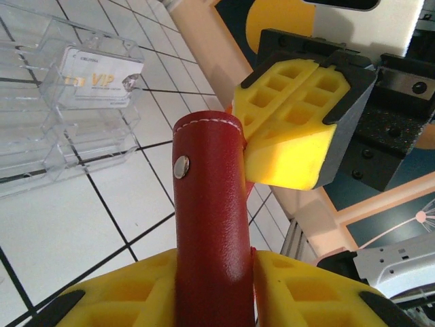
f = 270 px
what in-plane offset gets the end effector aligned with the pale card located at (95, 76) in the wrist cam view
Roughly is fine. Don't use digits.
Left eleven centimetres / up four centimetres.

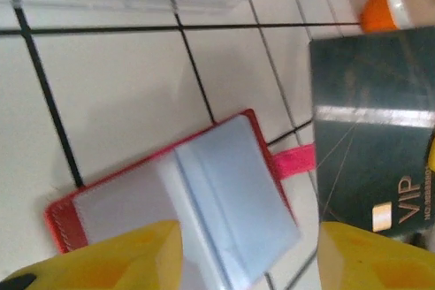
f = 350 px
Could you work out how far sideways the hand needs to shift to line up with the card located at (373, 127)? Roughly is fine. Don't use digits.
Right five centimetres.

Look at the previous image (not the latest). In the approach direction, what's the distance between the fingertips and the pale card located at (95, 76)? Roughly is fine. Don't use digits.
Nineteen centimetres.

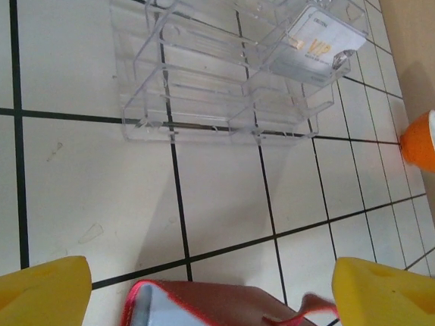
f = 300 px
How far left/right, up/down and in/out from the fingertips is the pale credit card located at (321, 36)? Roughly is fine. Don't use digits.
Right nine centimetres / up six centimetres / forward nineteen centimetres.

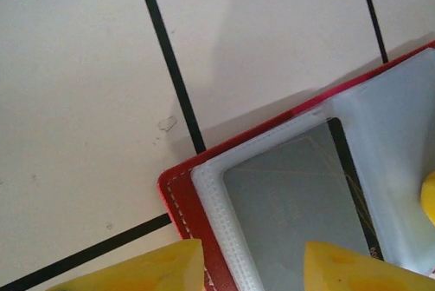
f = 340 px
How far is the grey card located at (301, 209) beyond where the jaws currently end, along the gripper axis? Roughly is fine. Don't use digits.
Three centimetres.

